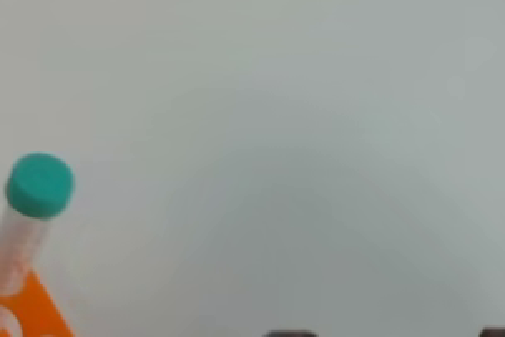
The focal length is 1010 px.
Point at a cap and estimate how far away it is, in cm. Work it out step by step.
Position in the image: (39, 188)
Edge pixels: (25, 215), (54, 157)
Apparent size = √((54 - 25)² + (215 - 157)²) = 65 px
Physical size ≈ 2.0 cm
Distance = focal length × physical size / apparent size = 1010 × 2.0 / 65 = 31.1 cm
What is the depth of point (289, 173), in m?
0.546
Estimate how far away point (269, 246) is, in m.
0.508
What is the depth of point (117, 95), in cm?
52.1
